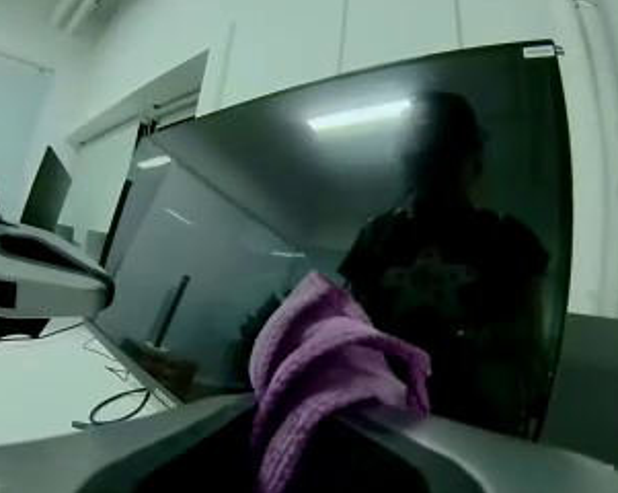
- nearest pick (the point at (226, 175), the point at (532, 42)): The point at (532, 42)
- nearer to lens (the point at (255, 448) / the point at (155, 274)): The point at (255, 448)
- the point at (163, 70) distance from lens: 51 inches
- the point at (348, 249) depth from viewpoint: 9 inches
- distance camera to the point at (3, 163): 75 inches
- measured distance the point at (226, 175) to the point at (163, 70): 54 inches
